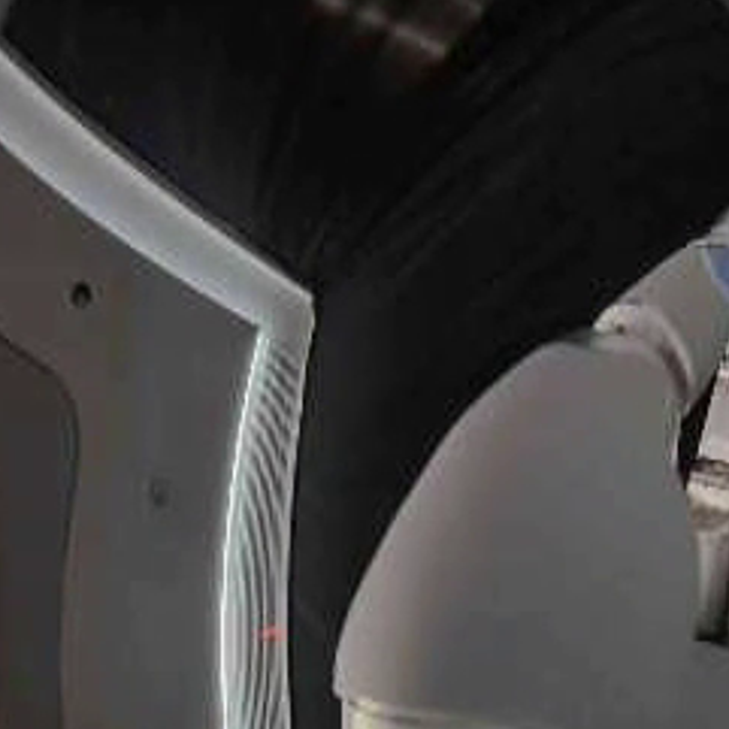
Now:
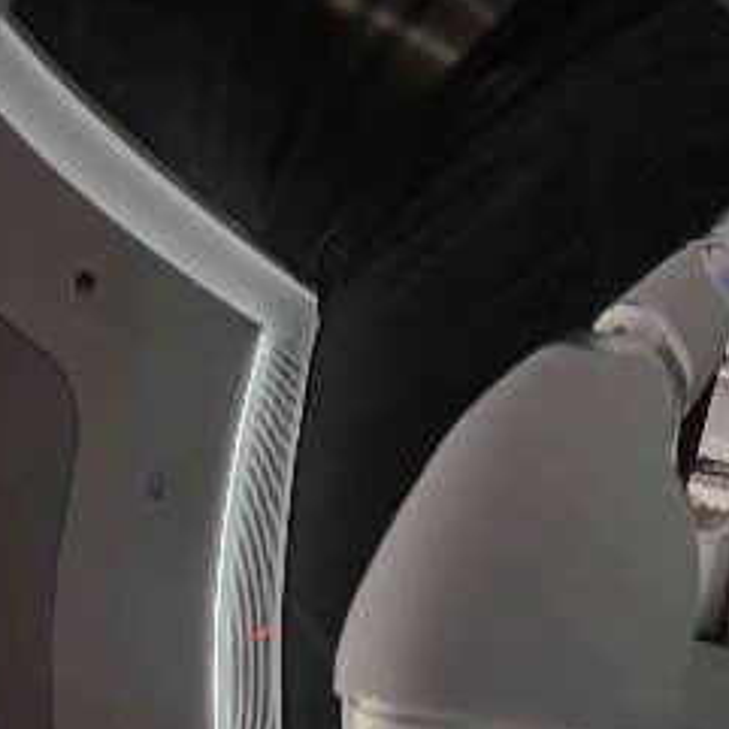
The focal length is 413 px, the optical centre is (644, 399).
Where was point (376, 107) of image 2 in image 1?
[366, 104]
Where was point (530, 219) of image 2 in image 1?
[522, 207]
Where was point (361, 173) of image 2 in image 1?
[353, 171]
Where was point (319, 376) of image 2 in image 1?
[317, 373]
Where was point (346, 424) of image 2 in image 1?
[345, 420]
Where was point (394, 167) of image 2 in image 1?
[386, 163]
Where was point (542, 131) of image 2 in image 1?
[532, 120]
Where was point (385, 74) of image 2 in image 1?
[374, 70]
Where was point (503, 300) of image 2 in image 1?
[498, 288]
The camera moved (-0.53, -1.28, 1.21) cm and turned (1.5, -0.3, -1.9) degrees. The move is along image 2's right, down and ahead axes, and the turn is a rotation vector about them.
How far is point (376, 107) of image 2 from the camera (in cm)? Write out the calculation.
In image 1: (366, 104)
Lens distortion: too large to triangulate
Depth by eye: about 100.4 cm
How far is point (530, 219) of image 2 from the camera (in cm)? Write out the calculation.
In image 1: (522, 207)
Lens distortion: too large to triangulate
Depth by eye: about 101.5 cm
